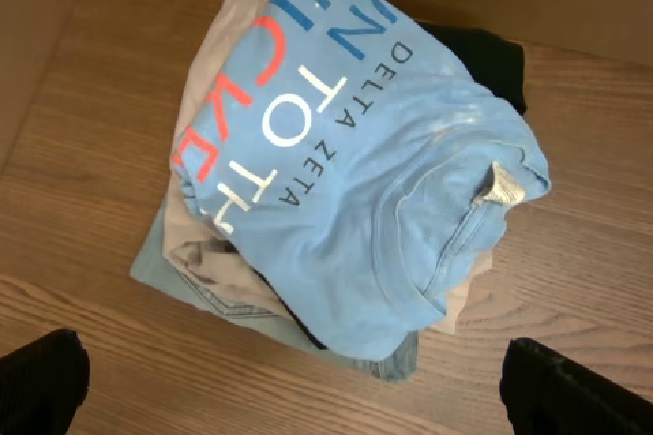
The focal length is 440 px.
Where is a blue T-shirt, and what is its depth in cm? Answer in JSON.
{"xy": [357, 161], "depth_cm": 31.6}
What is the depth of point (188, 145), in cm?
32.9
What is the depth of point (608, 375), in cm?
37.7
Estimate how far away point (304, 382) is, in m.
0.40
